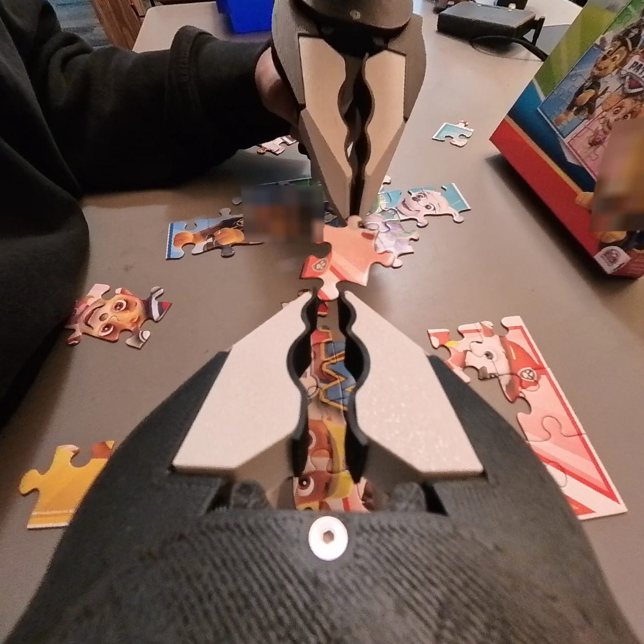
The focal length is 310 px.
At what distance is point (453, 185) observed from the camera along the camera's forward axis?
0.964 feet

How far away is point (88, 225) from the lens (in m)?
0.284

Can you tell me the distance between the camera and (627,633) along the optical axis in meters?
0.043

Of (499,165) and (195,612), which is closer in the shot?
(195,612)

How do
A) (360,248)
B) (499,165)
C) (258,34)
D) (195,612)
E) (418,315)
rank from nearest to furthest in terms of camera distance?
1. (195,612)
2. (360,248)
3. (418,315)
4. (499,165)
5. (258,34)

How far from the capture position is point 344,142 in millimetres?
170

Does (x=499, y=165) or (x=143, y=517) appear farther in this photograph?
(x=499, y=165)

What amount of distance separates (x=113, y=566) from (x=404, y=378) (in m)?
0.069

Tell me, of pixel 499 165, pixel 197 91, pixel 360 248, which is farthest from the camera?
pixel 499 165

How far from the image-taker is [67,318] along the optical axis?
23.1 cm

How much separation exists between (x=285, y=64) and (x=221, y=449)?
0.191 m

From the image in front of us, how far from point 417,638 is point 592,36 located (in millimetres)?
363

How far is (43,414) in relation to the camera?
195 millimetres

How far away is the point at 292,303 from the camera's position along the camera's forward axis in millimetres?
120

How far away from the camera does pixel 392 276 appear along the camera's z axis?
24.0 cm

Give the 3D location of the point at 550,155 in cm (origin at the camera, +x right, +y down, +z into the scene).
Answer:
(18.7, -13.6, 25.1)

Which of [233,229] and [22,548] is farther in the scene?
[233,229]

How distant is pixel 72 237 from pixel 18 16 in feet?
0.615

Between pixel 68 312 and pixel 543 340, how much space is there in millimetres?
329

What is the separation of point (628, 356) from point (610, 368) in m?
0.017

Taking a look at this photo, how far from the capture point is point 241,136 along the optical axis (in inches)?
11.19

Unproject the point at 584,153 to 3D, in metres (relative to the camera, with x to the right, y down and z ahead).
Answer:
(0.195, -0.125, 0.227)

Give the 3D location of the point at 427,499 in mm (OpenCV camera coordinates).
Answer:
(21, 34, 61)
